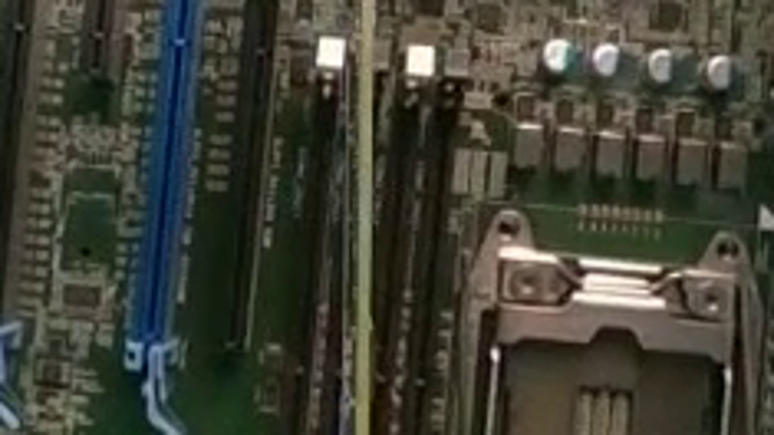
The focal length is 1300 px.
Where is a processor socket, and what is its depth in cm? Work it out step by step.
Position in the image: (604, 426)
Edge pixels: (467, 411), (749, 429)
Size in pixels = sqrt((749 - 467)^2 + (429 - 411)^2) = 283 px
True size: about 7.1 cm
Distance = focal length * true size / size in pixels = 1300 * 7.1 / 283 = 32.6 cm
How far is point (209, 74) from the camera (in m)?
0.335
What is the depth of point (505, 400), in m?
0.326
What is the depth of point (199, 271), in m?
0.332
